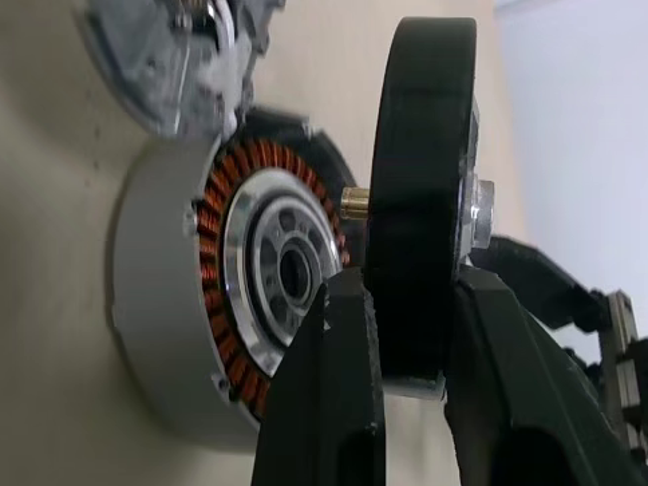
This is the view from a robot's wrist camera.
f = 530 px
Prompt: What's the depth of pixel (362, 295) in this frame?
Response: 3.3 in

Prompt: Find the real distance, not the image one, between pixel (62, 398) and pixel (462, 98).
Response: 3.8 in

Prompt: What's the length of the vector from pixel (24, 55) to pixel (362, 295)?
Response: 3.4 in

Prompt: Judging from the image, how far is pixel (176, 102) from pixel (591, 430)?
Response: 3.7 in

Prompt: Where along the depth axis is pixel (62, 398), counting from the camera?
Response: 4.4 in

Prompt: Need depth of pixel (591, 430) from the camera.
Response: 2.5 in

Prompt: Pixel (269, 296) is how far from the camera?
Response: 5.5 in

Prompt: Is pixel (462, 98) in front of pixel (176, 102), as seen from the camera? Return a boolean.
Response: True

